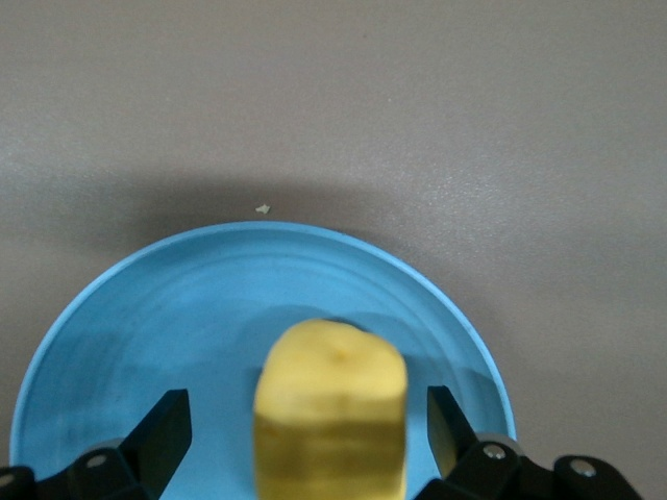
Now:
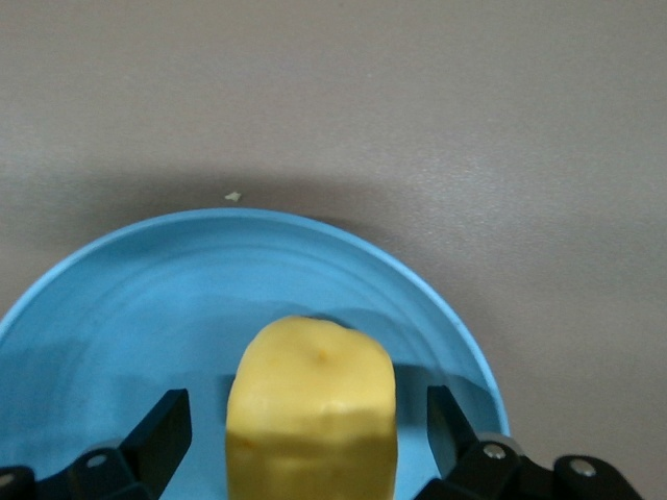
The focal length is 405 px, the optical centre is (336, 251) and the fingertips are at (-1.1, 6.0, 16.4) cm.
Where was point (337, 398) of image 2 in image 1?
[351, 393]
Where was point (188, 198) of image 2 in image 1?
[221, 210]
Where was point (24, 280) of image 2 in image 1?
[69, 283]
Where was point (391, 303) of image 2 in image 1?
[406, 309]
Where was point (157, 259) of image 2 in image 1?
[192, 266]
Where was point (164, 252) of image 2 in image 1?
[198, 260]
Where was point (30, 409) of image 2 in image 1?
[75, 397]
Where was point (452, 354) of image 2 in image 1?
[462, 355]
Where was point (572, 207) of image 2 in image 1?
[574, 223]
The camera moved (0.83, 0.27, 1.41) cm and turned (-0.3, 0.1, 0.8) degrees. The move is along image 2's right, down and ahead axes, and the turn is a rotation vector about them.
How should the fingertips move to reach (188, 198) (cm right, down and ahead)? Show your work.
In image 1: (221, 210)
Lens distortion: small
Without the rotation = (221, 210) rotated by (0.3, -0.1, -0.8) degrees = (220, 209)
Disparity in x = 220 - 188 = 32 px
Pixels from centre = 220 - 336 = -116 px
Depth = (focal length * move right - pixels from centre * move ahead) / disparity = (405 * 0.83 - (-116) * 1.41) / 32 = (336.15 - (-163.56)) / 32 = 499.71 / 32 = 15.6 cm
Right of the camera = (x - centre x) * depth / focal length = (188 - 336) * 15.6 / 405 = -5.7 cm
Down from the camera = (y - centre y) * depth / focal length = (198 - 251) * 15.6 / 405 = -2.0 cm
Offset = (right, down, depth) - fingertips = (-5.7, -2.0, 15.6) - (-1.1, 6.0, 16.4) = (-4.6, -8.0, -0.8) cm
Between the fingers? no
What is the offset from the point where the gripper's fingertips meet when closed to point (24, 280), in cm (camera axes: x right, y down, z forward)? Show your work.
In image 1: (69, 283)
Lens distortion: small
Without the rotation = (69, 283) rotated by (0.3, -0.1, -0.8) degrees = (69, 285)
Disparity in x = 69 - 24 = 45 px
Pixels from centre = 69 - 336 = -267 px
Depth = (focal length * move right - pixels from centre * move ahead) / disparity = (405 * 0.83 - (-267) * 1.41) / 45 = (336.15 - (-376.47)) / 45 = 712.62 / 45 = 15.8 cm
Right of the camera = (x - centre x) * depth / focal length = (24 - 336) * 15.8 / 405 = -12.2 cm
Down from the camera = (y - centre y) * depth / focal length = (280 - 251) * 15.8 / 405 = 1.1 cm
Offset = (right, down, depth) - fingertips = (-12.2, 1.1, 15.8) - (-1.1, 6.0, 16.4) = (-11.1, -4.9, -0.6) cm
Between the fingers? no
